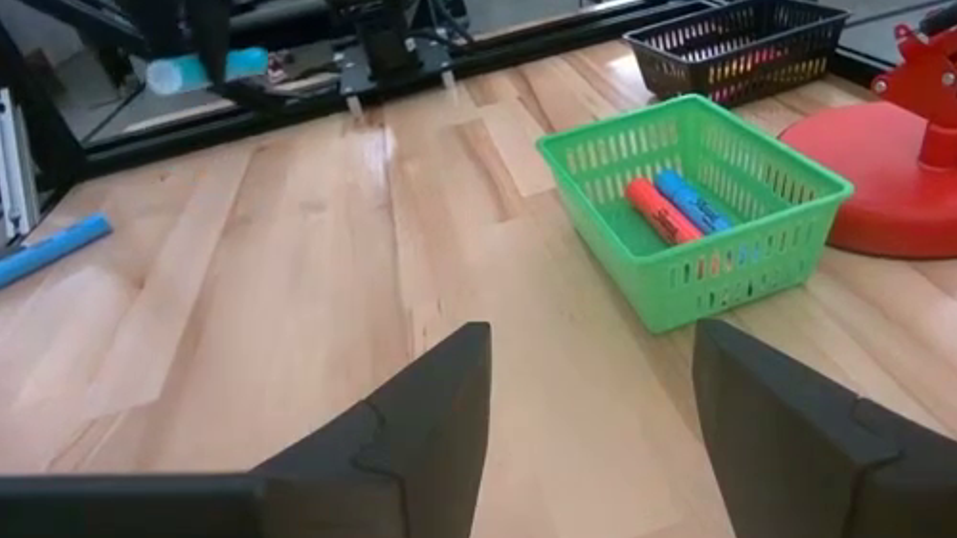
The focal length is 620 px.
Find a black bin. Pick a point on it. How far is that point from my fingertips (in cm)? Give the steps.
Where the fingertips would meet: pixel (597, 346), depth ≈ 10.9 cm
Black bin: pixel (737, 52), depth ≈ 48.2 cm
Forward = object depth - fingertip depth = 48.2 - 10.9 = 37.3 cm
Right of the fingertips ≈ 14.6 cm
Down from the fingertips ≈ -16.5 cm
Total distance = √(forward² + right² + down²) = √(37.3² + 14.6² + (-16.5)²) = 43.3 cm
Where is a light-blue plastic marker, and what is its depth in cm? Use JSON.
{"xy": [175, 73], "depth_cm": 34.6}
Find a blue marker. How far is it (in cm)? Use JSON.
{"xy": [672, 186], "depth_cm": 38.6}
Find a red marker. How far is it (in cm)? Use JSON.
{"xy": [672, 226], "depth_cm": 35.0}
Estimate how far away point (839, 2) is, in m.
3.626
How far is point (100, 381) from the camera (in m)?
0.362
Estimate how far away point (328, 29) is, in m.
1.002
